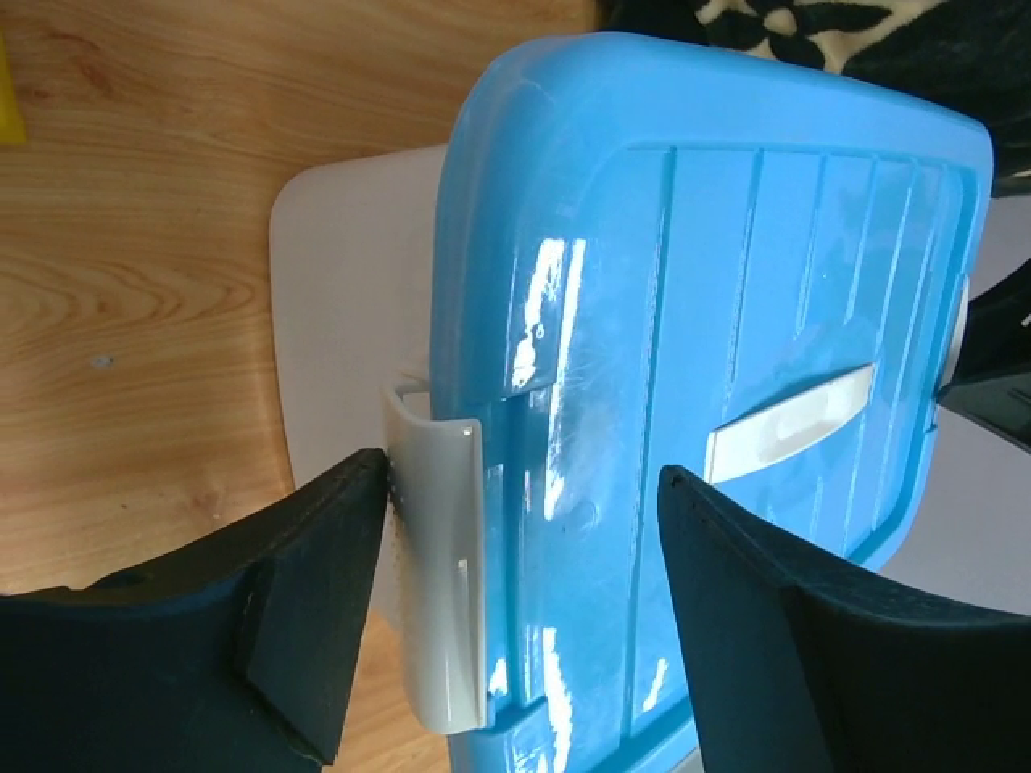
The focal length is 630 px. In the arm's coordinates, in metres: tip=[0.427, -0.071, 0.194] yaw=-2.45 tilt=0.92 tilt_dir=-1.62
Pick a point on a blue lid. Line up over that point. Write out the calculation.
Blue lid: at (688, 234)
Spot straight below the gripper: (522, 470)
Offset right in the picture ≈ 0.054 m
Offset up in the picture ≈ 0.055 m
Picture right, in the arm's axes = (cos(yaw), sin(yaw)) = (cos(-2.45), sin(-2.45)) = (-0.770, -0.638)
Picture up, in the arm's axes = (-sin(yaw), cos(yaw)) = (0.638, -0.770)
Move = offset right × picture right + offset up × picture up = 0.054 × (-0.770, -0.638) + 0.055 × (0.638, -0.770) = (-0.006, -0.077) m
New position = tip + move = (0.427, -0.071) + (-0.006, -0.077) = (0.421, -0.148) m
Distance to move = √((-0.006)² + (-0.077)²) = 0.077 m
Already lined up (within 0.02 m)? 0.077 ≥ 0.02, so no
